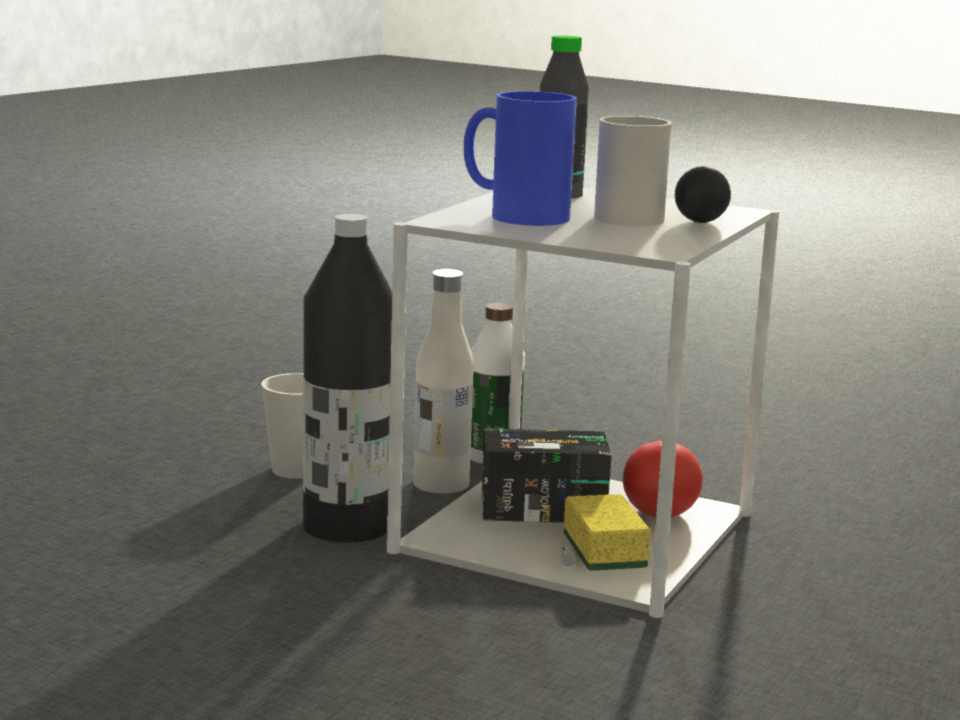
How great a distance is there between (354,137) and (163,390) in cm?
211.0

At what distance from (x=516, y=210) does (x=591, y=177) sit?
2.131 m

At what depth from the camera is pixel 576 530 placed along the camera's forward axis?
4.783ft

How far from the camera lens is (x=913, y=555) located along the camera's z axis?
1504mm

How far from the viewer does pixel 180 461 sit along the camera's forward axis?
66.01 inches

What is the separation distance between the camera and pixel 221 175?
3344 mm

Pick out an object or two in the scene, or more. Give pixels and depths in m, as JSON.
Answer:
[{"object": "box", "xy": [541, 472], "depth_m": 1.515}, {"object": "ball", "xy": [702, 194], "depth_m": 1.399}]

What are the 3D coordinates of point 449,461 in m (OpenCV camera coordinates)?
(-0.032, 0.106, 1.606)

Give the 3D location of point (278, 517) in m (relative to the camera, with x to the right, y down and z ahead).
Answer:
(-0.202, 0.158, 1.537)

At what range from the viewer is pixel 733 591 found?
1410 mm

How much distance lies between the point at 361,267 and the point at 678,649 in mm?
451

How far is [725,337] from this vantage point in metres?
2.238

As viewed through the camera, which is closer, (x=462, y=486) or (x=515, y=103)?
(x=515, y=103)

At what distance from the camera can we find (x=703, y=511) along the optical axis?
157.3 centimetres

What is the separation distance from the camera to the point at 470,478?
1.660 m

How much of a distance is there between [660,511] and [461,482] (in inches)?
13.56

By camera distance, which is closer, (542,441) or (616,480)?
(542,441)

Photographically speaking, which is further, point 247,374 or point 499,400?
point 247,374
